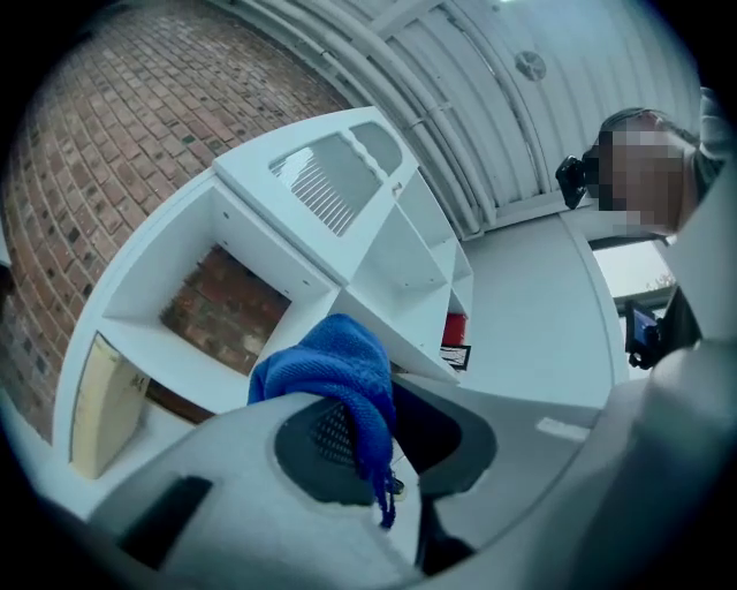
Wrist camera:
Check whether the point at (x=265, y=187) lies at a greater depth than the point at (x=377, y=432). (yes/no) Yes
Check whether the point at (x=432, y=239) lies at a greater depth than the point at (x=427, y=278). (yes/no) Yes
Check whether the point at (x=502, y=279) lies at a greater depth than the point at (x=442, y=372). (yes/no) Yes
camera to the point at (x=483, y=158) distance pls Roughly 1141 millimeters.
